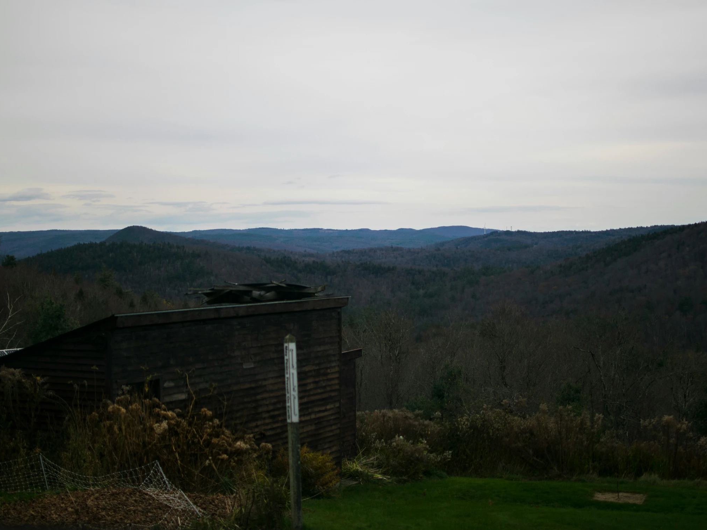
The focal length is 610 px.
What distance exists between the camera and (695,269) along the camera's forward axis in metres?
70.7

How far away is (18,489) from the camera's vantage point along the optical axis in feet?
24.6

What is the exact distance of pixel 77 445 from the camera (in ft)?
26.8

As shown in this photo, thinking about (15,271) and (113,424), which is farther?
(15,271)

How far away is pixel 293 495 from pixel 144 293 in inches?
2142

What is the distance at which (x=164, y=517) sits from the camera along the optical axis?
21.2 ft

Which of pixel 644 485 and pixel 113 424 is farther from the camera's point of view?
pixel 644 485

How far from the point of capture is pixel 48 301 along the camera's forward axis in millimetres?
31961

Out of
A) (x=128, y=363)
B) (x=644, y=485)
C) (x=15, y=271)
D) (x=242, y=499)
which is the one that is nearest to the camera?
(x=242, y=499)

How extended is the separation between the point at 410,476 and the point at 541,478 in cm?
311

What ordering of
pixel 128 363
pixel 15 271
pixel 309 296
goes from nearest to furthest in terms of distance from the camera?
1. pixel 128 363
2. pixel 309 296
3. pixel 15 271

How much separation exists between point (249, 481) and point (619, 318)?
4108 cm

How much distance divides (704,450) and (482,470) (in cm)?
524

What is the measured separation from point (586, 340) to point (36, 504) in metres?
46.6

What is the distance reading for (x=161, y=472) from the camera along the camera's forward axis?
759 centimetres

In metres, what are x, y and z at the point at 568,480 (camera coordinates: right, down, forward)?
(4.71, 4.72, 13.48)

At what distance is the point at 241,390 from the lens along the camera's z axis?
11.2 meters

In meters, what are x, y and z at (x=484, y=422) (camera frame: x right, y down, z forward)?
(3.63, 4.37, 17.03)

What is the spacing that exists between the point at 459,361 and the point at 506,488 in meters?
37.5

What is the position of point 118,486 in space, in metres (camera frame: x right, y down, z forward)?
(-2.90, 2.74, 7.50)

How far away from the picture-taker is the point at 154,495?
7033 mm

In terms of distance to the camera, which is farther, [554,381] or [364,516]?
[554,381]

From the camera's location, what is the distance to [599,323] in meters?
48.9
